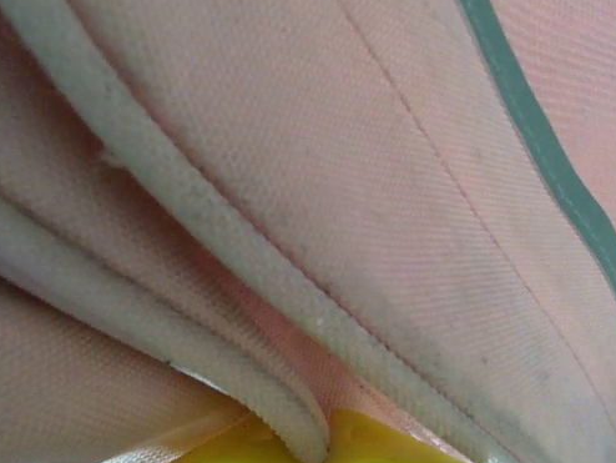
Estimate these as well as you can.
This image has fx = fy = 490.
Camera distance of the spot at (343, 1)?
7.8 centimetres
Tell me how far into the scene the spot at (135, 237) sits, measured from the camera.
6.6 centimetres
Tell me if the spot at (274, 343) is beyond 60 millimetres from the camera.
Yes
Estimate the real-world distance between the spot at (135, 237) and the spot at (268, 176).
2.0 centimetres
